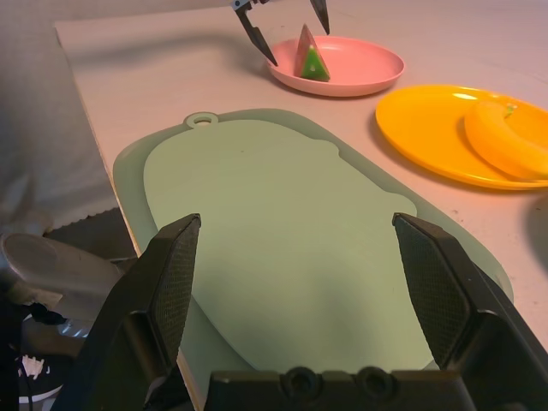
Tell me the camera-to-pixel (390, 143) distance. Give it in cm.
33.2
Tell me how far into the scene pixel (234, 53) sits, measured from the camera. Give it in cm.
55.0
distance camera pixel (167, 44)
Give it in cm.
58.1
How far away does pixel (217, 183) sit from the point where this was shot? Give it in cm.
29.4
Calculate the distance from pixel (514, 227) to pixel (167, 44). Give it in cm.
57.0
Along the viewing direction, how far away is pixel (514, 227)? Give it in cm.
26.0
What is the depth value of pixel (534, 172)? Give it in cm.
27.8
